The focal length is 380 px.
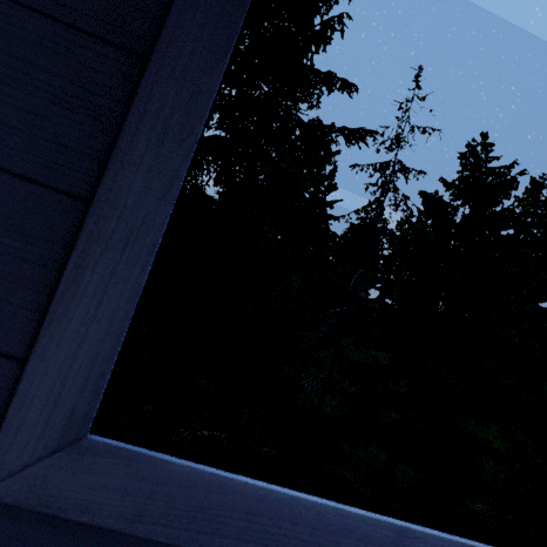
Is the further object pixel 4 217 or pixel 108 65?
pixel 108 65

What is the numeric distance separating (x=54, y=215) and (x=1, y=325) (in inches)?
6.1

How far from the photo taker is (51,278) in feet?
1.53

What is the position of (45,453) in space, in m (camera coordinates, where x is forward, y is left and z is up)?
(0.43, 0.28, -0.22)

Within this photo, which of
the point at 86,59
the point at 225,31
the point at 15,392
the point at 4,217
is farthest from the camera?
the point at 225,31

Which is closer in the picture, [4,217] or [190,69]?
[4,217]

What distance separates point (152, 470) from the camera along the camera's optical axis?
0.46 metres

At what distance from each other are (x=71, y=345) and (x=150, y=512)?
0.23 m

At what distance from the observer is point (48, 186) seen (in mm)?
475

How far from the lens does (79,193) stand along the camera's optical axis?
0.48 m

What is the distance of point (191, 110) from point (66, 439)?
0.46 m

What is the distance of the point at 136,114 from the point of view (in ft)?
1.62

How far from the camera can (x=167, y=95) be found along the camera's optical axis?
0.51 metres

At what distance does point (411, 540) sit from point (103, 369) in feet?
1.60

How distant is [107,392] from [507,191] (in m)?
13.0

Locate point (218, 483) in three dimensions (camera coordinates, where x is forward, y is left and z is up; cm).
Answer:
(48, 7, -27)

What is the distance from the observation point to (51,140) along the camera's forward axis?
482mm

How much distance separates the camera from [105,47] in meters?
0.51

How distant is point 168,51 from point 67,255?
0.31 metres

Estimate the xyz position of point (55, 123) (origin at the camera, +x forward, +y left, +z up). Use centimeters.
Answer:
(49, 29, 20)

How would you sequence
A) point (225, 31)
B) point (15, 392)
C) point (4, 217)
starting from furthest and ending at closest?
point (225, 31)
point (4, 217)
point (15, 392)

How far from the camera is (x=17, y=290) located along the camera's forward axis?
1.49 ft

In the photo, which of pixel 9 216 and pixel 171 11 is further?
pixel 171 11
